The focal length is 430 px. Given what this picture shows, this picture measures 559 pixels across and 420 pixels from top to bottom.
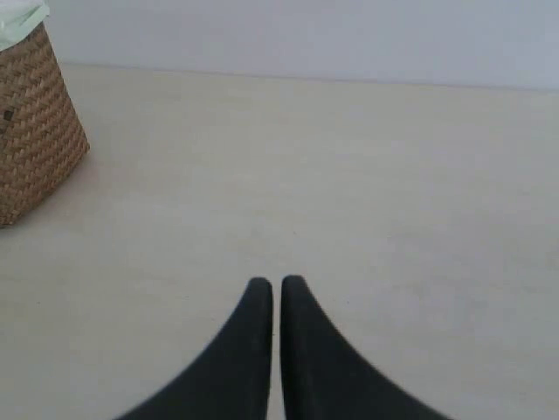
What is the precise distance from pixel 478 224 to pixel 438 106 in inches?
9.40

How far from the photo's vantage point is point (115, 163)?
0.51 m

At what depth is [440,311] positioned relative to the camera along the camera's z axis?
1.047ft

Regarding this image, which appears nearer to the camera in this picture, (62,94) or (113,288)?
(113,288)

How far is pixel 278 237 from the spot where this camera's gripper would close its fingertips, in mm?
270

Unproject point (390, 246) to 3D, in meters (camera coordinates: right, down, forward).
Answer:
(0.098, 0.047, 0.375)

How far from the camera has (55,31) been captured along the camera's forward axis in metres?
0.76

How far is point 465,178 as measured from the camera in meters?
0.45

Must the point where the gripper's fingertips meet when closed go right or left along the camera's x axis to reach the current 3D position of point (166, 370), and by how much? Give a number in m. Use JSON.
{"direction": "left", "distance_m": 0.075}

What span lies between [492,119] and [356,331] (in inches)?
14.54

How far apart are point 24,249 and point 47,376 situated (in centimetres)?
14.5

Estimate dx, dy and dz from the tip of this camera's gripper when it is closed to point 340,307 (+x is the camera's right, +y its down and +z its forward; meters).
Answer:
(0.048, 0.055, 0.206)

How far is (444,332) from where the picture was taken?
1.003 ft

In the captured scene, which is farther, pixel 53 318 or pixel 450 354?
pixel 53 318

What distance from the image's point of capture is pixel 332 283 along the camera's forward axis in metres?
0.34

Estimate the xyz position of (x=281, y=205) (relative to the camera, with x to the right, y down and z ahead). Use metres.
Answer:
(0.004, 0.013, 0.428)

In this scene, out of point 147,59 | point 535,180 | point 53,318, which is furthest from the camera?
point 147,59

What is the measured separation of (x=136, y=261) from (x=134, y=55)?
1.602 ft

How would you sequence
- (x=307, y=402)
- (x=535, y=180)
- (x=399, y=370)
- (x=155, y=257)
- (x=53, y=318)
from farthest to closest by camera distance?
(x=535, y=180), (x=155, y=257), (x=53, y=318), (x=399, y=370), (x=307, y=402)

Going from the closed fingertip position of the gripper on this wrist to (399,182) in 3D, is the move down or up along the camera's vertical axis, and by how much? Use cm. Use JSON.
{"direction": "up", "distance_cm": 4.2}

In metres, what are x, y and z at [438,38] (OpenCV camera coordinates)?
(0.218, -0.209, 0.589)

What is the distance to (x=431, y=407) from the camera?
0.27 meters

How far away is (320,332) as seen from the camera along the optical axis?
87mm

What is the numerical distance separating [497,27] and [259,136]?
0.34 meters

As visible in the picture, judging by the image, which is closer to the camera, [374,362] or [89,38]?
[374,362]

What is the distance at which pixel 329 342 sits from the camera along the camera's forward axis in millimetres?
84

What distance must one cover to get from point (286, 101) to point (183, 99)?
0.16m
